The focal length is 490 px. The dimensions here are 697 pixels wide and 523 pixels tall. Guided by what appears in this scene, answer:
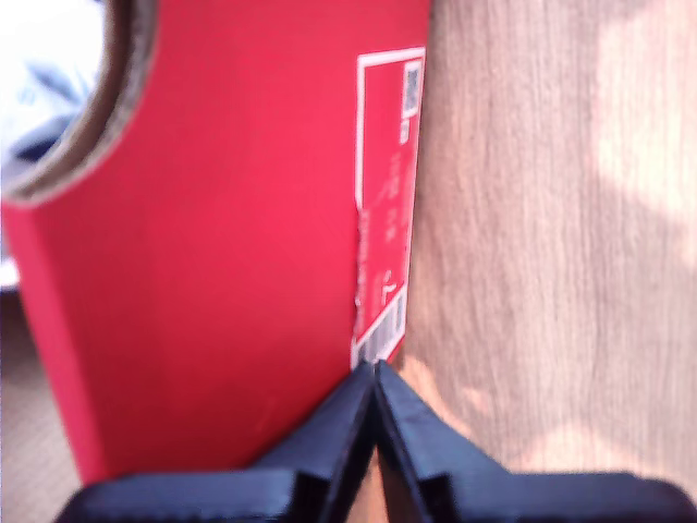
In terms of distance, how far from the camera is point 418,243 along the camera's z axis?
15.6cm

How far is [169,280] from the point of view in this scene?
0.061 m

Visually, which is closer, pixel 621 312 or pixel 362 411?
pixel 362 411

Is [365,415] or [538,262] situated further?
[538,262]

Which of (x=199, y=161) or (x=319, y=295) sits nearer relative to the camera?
(x=199, y=161)

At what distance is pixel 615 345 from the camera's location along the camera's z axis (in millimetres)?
141

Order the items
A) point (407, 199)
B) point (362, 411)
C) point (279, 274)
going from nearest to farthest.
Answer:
1. point (279, 274)
2. point (362, 411)
3. point (407, 199)

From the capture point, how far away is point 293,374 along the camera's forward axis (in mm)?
94

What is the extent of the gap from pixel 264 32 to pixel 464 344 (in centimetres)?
11.9

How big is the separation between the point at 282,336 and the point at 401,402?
0.033 meters

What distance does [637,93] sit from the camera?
11.9cm

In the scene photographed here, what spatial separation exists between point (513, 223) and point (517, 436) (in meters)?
0.072

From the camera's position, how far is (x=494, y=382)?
0.528 ft

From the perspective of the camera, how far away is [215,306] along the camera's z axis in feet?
0.227

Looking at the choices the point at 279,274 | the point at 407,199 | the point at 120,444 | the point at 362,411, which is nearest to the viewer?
the point at 120,444

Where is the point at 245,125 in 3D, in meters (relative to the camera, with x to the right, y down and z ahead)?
(-0.016, -0.020, 0.067)

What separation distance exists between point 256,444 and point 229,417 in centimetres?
1.3

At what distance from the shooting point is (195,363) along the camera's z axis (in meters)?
0.068

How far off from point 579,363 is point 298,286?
99mm

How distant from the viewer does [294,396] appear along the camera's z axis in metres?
0.097

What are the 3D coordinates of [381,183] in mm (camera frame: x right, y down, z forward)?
(5, -20, 114)

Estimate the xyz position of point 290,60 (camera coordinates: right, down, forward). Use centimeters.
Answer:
(-1.0, -3.1, 7.3)
